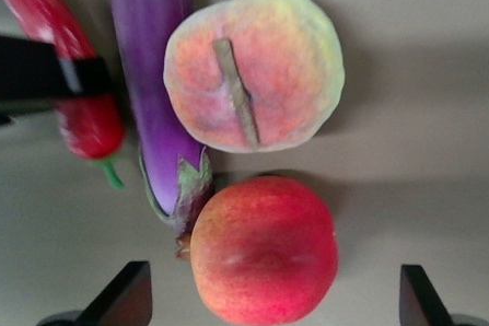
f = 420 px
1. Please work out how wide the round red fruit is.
Roughly 7.3 cm
